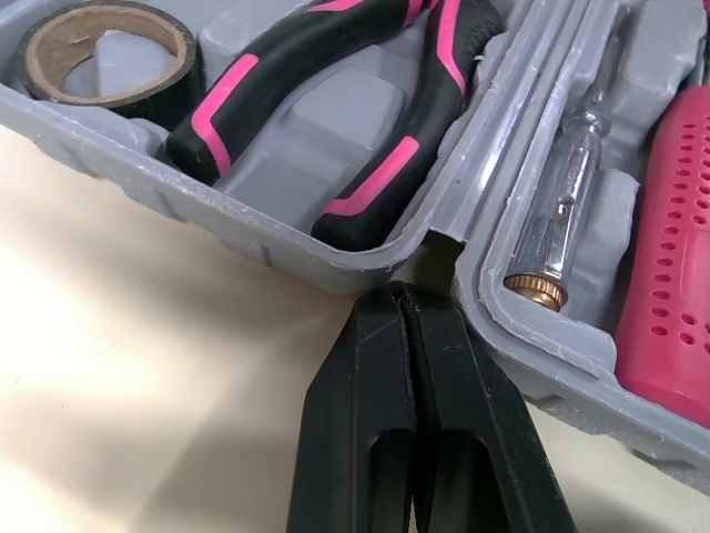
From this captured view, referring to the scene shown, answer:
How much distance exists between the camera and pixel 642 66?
0.396 feet

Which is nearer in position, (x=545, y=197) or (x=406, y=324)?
(x=406, y=324)

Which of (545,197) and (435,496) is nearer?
(435,496)

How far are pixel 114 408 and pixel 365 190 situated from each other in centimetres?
7.0

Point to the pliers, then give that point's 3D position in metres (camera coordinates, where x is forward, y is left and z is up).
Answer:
(406, 138), at (0.100, -0.012, 0.029)

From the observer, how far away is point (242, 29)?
4.42 inches

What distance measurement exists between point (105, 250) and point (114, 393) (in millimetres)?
35

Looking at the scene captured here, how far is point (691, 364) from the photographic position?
0.257ft

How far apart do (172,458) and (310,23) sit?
10.7cm

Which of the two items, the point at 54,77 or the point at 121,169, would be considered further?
the point at 54,77

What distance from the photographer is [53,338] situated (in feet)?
0.318

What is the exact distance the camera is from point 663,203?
0.102 metres

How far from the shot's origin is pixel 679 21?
13.4 cm

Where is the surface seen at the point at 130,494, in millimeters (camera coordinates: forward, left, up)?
(84, 44, -44)

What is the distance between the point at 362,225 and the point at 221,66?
59mm

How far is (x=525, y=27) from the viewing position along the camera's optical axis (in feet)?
0.378

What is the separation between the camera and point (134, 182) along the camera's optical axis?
86 millimetres

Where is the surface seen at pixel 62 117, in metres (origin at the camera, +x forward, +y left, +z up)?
(0.083, 0.056, 0.028)
